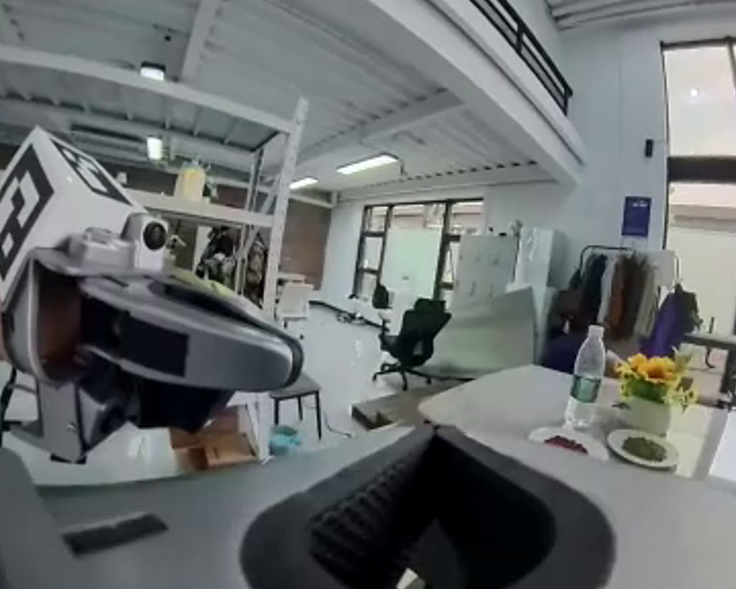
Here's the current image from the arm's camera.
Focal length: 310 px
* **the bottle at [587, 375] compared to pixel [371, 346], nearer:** bottle at [587, 375]
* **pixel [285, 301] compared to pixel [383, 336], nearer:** pixel [383, 336]
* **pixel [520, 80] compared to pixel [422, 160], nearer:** pixel [520, 80]
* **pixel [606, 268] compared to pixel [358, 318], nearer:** pixel [606, 268]
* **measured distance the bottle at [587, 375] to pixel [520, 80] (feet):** 8
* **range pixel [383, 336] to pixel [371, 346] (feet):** 4
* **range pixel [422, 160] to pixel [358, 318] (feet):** 11
